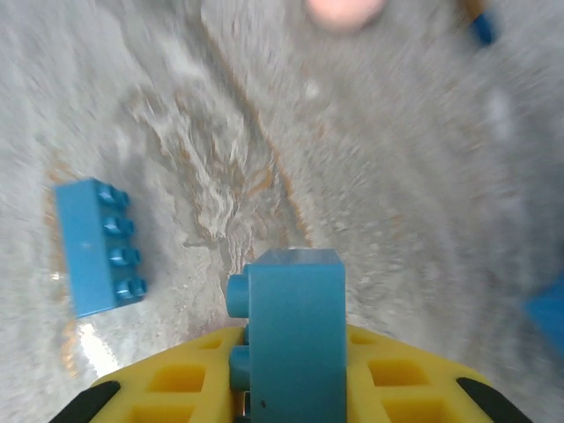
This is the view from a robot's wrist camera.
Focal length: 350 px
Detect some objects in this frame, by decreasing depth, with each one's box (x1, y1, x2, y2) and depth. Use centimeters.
blue tipped wooden stick: [464, 0, 497, 46]; 20.2 cm
blue plastic object: [226, 249, 346, 423]; 6.8 cm

